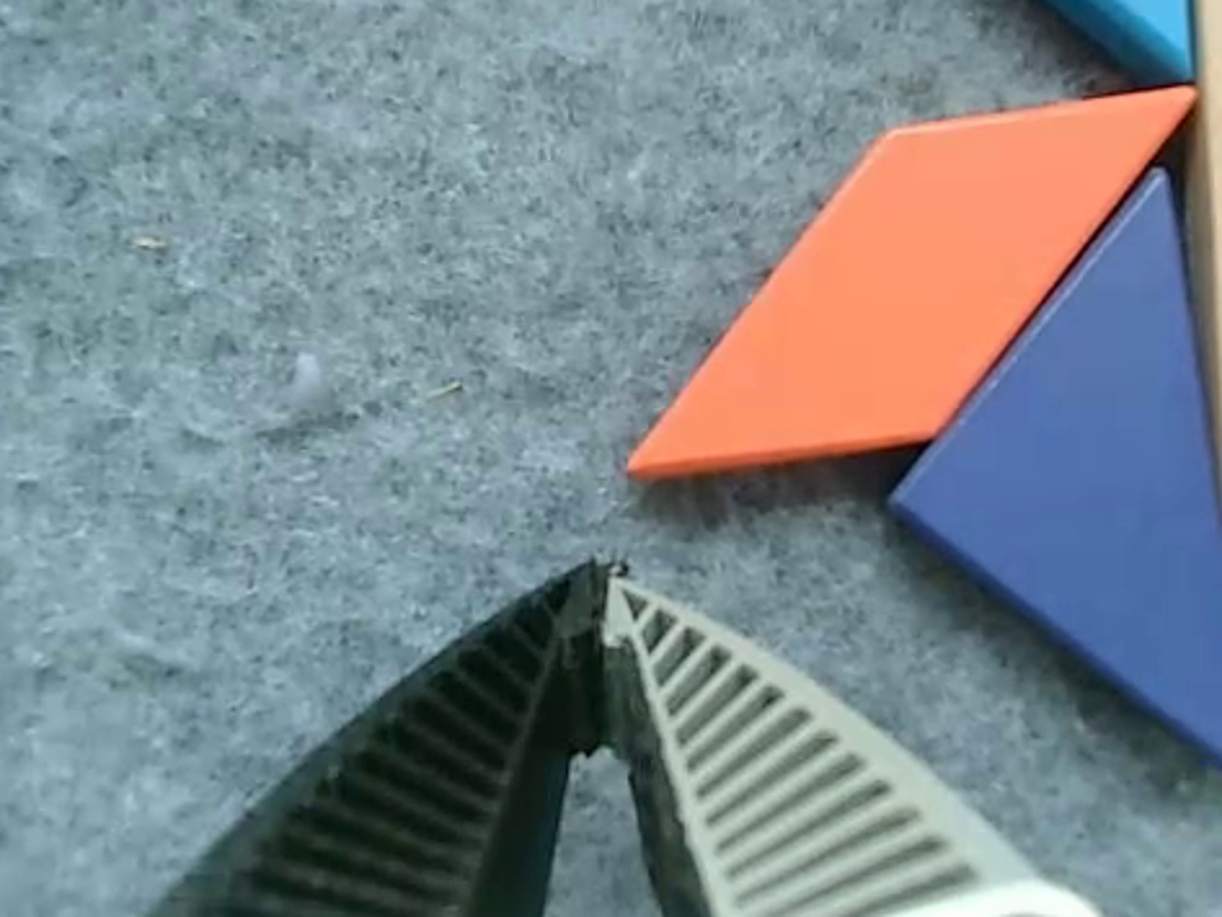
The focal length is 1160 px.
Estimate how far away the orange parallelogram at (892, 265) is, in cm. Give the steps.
Physical size ≈ 2.5 cm
Opposite edges: (820, 209), (1000, 351)
Size in pixels = sqrt((1000 - 820)^2 + (351 - 209)^2) = 229 px
Depth = focal length * physical size / size in pixels = 1160 * 2.5 / 229 = 12.7 cm
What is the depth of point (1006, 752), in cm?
12.9
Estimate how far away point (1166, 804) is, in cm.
12.7
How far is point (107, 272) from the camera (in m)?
0.148
